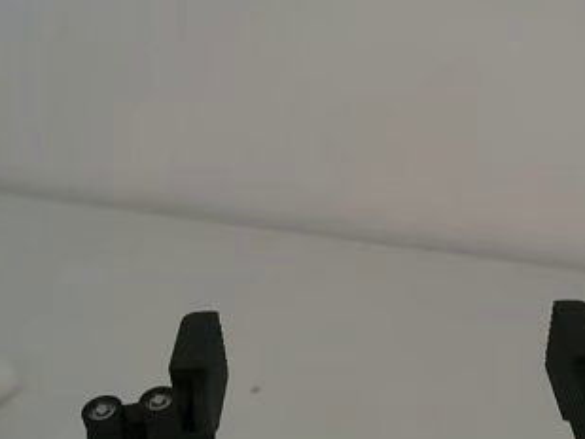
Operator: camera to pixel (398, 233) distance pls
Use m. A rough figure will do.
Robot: Approximately 0.48 metres
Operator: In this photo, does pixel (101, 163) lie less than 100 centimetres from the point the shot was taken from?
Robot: Yes
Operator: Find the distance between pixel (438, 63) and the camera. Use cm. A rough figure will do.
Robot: Approximately 42 centimetres
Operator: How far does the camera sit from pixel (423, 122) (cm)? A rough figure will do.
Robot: Approximately 44 centimetres
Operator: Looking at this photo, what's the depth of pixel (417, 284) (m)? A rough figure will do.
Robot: Approximately 0.44 metres
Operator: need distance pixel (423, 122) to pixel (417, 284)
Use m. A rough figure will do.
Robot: Approximately 0.10 metres
